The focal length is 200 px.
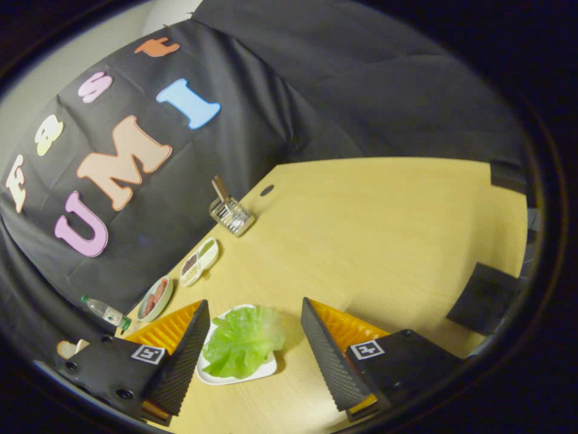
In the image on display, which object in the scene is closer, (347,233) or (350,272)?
(350,272)

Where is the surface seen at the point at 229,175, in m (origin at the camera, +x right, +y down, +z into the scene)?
(-0.252, -0.206, 0.803)

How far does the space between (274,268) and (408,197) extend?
0.24 m

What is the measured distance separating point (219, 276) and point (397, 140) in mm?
814

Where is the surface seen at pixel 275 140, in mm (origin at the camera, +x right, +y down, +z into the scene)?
(-50, -395, 832)

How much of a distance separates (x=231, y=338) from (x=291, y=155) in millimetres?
852

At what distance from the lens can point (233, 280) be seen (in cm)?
34.7

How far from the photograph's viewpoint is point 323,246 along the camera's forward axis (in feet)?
0.91

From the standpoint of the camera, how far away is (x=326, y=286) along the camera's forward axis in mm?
216

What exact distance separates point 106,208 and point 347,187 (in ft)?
3.01

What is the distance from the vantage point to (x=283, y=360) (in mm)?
156

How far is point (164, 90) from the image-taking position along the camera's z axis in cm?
58.3

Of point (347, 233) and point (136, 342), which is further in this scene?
point (347, 233)

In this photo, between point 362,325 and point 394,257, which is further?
point 394,257

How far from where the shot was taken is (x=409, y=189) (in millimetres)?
240

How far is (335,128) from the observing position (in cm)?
88.5

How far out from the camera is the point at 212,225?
820 mm

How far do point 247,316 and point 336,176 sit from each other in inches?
13.79

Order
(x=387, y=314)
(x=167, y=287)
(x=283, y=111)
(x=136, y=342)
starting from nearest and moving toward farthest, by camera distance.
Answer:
(x=136, y=342) < (x=387, y=314) < (x=167, y=287) < (x=283, y=111)

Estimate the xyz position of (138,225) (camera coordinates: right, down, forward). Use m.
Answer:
(-0.642, 0.037, 0.669)

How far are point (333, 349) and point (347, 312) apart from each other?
111 millimetres

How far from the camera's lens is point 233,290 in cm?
31.8

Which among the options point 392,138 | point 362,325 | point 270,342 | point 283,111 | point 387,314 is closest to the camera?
point 362,325
